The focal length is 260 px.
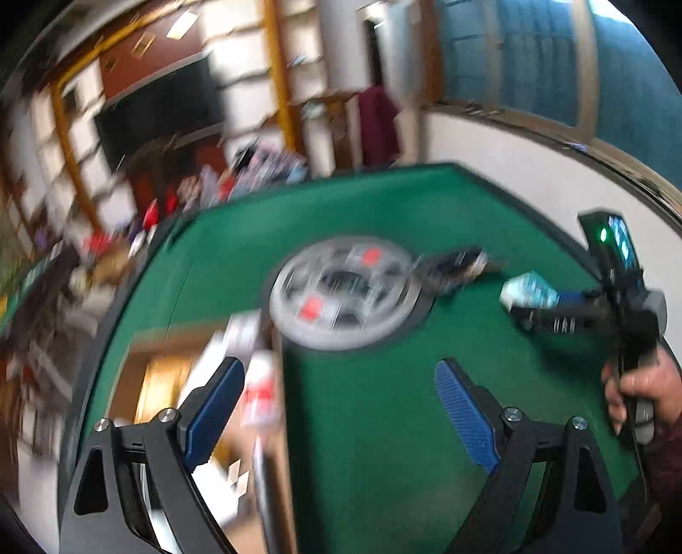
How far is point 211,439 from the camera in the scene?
7.1 centimetres

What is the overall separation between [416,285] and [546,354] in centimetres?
18.4

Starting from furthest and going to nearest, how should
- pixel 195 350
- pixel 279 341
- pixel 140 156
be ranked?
pixel 140 156 → pixel 195 350 → pixel 279 341

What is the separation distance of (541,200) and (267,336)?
54.07 inches

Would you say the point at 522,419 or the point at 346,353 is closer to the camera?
the point at 522,419

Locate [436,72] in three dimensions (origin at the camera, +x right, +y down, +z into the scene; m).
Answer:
(0.723, -1.619, 1.379)

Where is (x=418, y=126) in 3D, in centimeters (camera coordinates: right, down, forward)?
(61.4, -126.4, 171.7)

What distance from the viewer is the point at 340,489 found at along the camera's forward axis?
0.528ft

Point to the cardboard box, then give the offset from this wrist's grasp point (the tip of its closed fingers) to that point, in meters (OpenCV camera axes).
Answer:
(162, 383), offset (-0.183, 0.064, 0.080)

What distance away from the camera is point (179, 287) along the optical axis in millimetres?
384

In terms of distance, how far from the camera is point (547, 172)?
0.862 metres

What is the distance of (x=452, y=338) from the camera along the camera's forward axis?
0.257 meters

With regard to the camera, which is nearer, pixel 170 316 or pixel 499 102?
pixel 170 316

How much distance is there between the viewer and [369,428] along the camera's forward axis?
20.0cm

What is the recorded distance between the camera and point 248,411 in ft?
0.610

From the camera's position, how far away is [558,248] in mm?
343

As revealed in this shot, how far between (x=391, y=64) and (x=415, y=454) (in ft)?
6.628

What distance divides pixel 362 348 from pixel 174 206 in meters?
2.415
